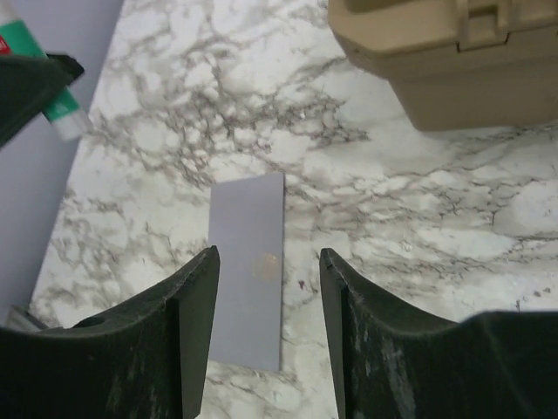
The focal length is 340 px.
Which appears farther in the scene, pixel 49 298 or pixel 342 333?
pixel 49 298

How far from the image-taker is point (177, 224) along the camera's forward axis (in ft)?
1.564

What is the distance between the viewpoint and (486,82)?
225 millimetres

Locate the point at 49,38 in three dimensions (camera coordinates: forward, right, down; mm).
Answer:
(609, -420, -312)

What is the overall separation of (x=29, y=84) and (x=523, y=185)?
357mm

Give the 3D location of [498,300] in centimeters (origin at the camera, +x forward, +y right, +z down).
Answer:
(28.2, 18.1, 7.4)

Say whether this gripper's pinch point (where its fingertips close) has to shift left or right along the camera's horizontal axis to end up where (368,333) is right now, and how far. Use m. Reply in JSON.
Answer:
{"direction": "right", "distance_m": 0.022}

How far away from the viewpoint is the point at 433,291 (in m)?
0.307

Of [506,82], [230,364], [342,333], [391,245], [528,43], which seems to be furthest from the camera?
[230,364]

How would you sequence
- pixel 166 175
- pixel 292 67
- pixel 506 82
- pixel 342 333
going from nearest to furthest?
pixel 342 333
pixel 506 82
pixel 292 67
pixel 166 175

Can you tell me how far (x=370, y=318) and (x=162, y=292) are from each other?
0.188 feet

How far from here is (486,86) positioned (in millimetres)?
230

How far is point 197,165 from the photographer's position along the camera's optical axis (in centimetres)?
47.9

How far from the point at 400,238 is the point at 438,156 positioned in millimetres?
86

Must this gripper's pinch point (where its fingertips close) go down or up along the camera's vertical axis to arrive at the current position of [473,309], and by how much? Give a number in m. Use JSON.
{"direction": "down", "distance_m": 0.064}

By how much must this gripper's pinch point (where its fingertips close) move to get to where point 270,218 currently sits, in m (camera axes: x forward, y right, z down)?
(0.254, -0.007, -0.012)

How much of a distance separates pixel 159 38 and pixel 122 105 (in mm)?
130

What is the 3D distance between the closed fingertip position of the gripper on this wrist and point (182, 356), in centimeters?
6.2

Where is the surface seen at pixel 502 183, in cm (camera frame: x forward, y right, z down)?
(29.6, 19.3, -2.5)

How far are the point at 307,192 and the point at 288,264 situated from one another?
0.276 ft

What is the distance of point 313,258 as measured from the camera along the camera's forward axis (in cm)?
36.9

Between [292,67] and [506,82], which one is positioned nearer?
[506,82]

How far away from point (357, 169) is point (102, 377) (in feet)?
1.099

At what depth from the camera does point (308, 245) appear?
375 millimetres

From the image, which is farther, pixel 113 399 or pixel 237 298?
pixel 237 298

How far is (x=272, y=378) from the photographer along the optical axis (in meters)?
0.366

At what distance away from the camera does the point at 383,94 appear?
36.5 centimetres
